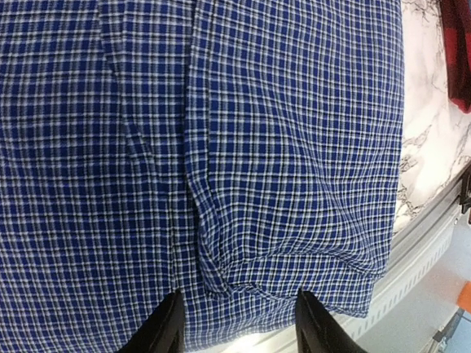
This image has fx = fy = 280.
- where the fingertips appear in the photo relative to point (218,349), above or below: above
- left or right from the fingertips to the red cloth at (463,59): right
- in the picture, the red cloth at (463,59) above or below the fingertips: above
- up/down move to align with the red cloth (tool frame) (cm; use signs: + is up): 9.9
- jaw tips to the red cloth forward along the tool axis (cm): 16.9
